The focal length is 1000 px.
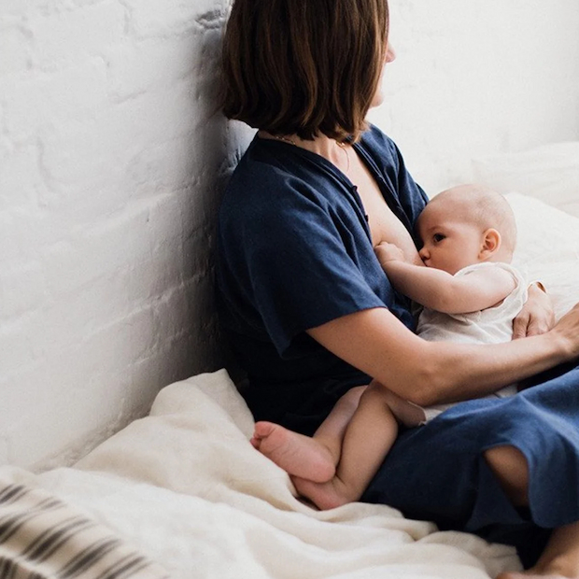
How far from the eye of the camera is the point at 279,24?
1507 millimetres

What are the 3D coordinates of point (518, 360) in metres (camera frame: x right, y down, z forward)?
(0.35, 0.11, 1.51)

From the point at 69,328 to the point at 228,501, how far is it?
0.34 metres

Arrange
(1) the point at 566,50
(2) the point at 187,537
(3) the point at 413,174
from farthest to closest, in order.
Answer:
(1) the point at 566,50
(3) the point at 413,174
(2) the point at 187,537

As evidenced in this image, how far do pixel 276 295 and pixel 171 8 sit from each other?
0.48 m

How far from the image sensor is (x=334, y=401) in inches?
62.8

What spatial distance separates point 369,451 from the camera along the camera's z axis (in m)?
1.47

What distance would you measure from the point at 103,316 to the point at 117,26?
42 cm

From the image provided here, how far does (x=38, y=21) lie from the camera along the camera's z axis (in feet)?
4.28

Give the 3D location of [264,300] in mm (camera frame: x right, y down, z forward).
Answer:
(-36, 16, 1450)

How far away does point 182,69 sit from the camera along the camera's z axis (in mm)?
1586

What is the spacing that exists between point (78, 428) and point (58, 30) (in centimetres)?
58

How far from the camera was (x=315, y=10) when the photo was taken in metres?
1.50

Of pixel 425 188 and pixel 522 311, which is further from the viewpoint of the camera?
pixel 425 188

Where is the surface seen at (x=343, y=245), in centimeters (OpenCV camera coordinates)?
(8, -7, 151)

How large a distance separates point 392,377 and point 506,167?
4.20ft

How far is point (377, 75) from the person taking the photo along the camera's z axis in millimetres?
1564

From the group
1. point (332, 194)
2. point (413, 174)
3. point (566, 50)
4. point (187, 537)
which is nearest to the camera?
point (187, 537)

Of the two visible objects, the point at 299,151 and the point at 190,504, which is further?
the point at 299,151

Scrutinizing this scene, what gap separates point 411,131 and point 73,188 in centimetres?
117

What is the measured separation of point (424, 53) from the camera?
94.8 inches

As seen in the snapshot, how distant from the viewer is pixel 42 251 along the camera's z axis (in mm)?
1373
